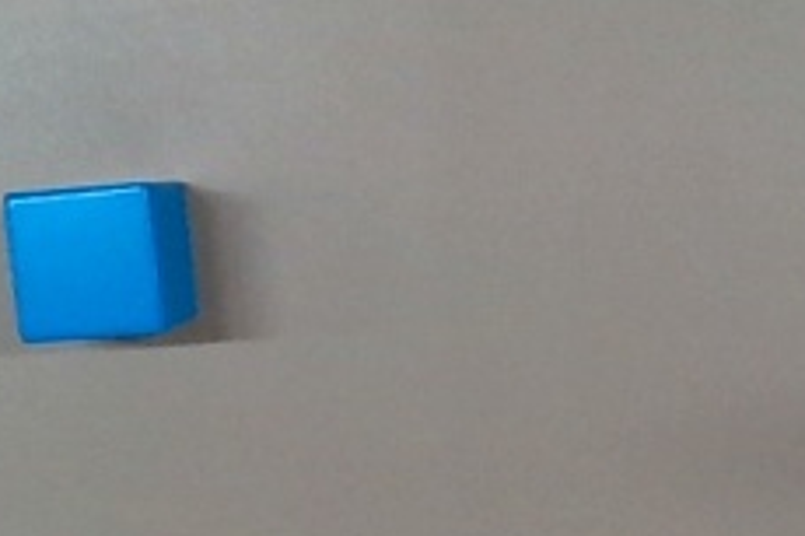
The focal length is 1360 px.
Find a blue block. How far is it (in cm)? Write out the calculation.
Pixel: (96, 253)
Edges: (11, 270), (189, 256)
Apparent span = sqrt((189 - 11)^2 + (270 - 256)^2) = 179 px
Physical span: about 5.9 cm
Depth = focal length * physical span / apparent span = 1360 * 5.9 / 179 = 44.8 cm
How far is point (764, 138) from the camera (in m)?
0.48
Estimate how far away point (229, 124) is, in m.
0.48
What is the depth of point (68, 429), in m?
0.50
